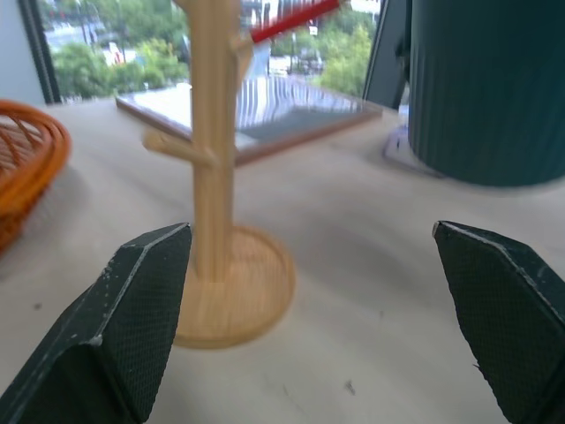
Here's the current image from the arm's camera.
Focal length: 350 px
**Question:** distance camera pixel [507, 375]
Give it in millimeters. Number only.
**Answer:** 69

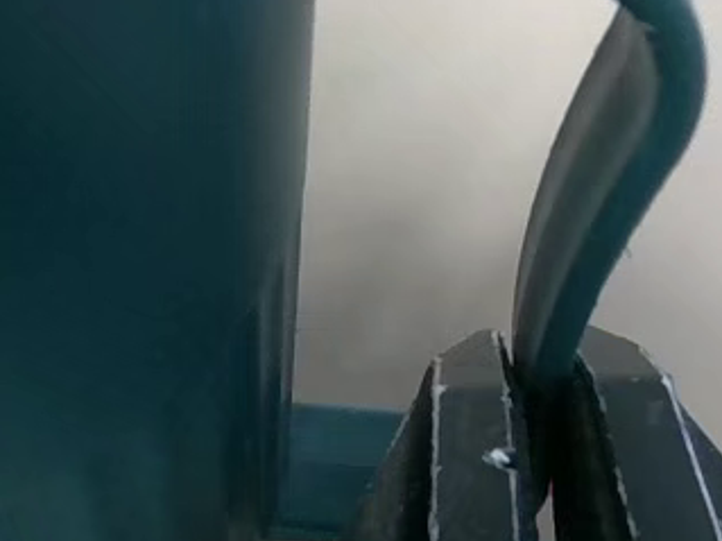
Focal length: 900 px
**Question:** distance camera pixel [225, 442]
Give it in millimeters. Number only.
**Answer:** 80

